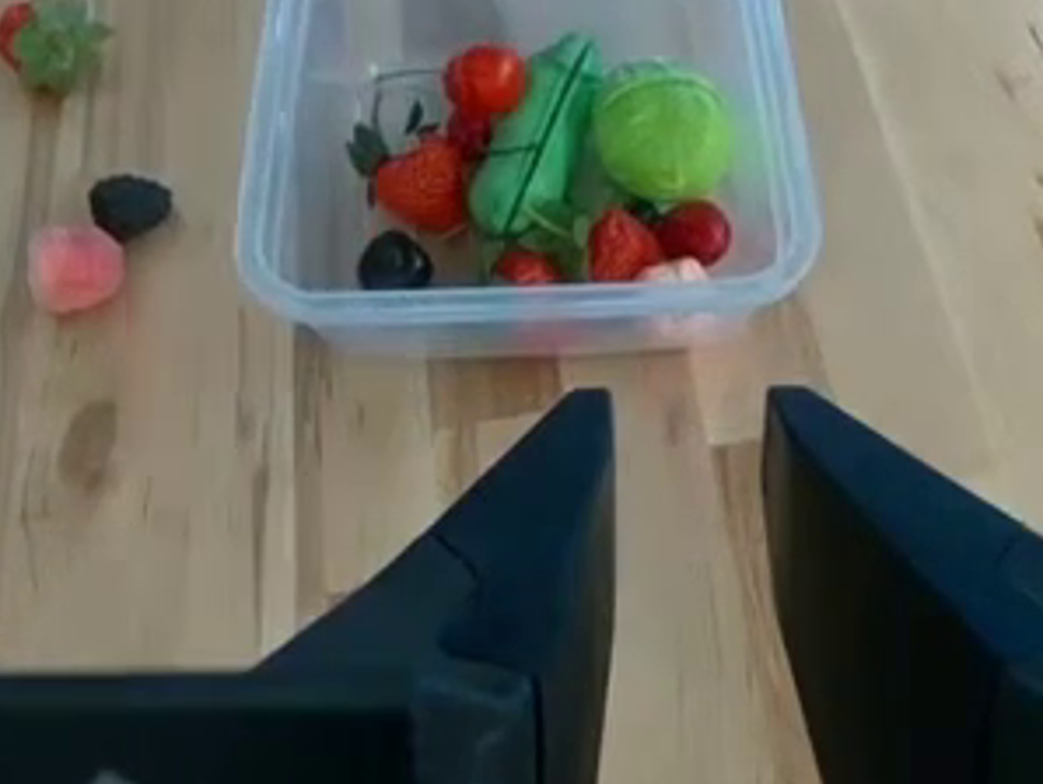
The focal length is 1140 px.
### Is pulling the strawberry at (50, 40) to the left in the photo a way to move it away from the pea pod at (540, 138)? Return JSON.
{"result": "yes"}

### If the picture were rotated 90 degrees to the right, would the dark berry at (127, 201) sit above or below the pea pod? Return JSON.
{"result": "above"}

